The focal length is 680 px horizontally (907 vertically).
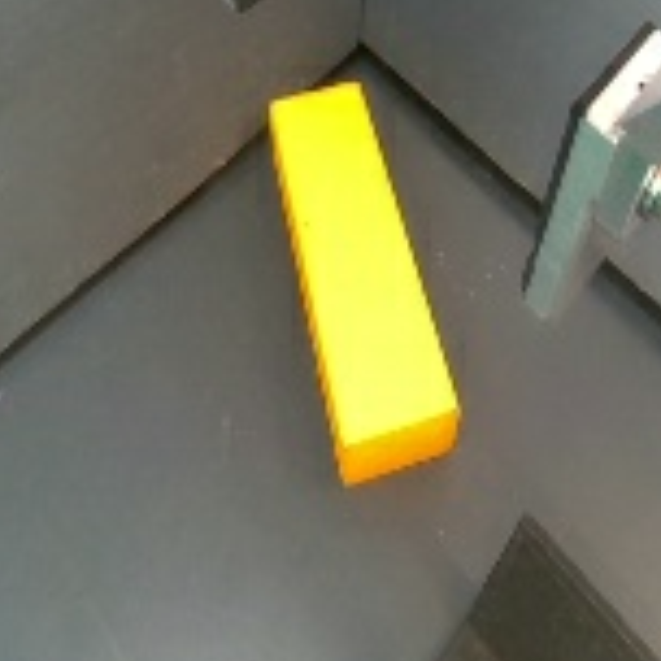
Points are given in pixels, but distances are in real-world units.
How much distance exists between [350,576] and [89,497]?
0.374ft

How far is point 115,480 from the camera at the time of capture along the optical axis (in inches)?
11.89

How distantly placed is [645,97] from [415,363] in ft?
0.634

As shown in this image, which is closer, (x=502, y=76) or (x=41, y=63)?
(x=41, y=63)

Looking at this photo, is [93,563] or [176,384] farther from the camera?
[176,384]

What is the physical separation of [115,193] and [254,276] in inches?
2.96

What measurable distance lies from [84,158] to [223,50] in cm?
8.4

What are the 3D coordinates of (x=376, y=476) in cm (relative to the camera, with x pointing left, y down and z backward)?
(-2.0, 4.7, -30.0)

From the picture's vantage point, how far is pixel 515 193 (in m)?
0.362

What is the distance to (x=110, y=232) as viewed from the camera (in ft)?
1.109

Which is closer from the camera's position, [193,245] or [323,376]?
[323,376]

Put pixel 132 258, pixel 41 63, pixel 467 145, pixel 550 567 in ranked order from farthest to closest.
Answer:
pixel 467 145
pixel 132 258
pixel 41 63
pixel 550 567

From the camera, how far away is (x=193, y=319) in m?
0.334

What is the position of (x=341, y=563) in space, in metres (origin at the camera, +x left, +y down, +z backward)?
(-0.005, 0.071, -0.286)

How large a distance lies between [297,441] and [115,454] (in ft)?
0.263

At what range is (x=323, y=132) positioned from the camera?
1.116ft

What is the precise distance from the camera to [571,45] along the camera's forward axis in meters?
0.335

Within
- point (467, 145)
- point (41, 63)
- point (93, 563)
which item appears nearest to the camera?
point (93, 563)

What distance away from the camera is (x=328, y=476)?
0.301 m

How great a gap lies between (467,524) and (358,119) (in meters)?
0.157

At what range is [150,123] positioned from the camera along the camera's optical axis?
13.41 inches

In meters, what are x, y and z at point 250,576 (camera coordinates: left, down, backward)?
(0.032, 0.074, -0.285)

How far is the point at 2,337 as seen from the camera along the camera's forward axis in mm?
318
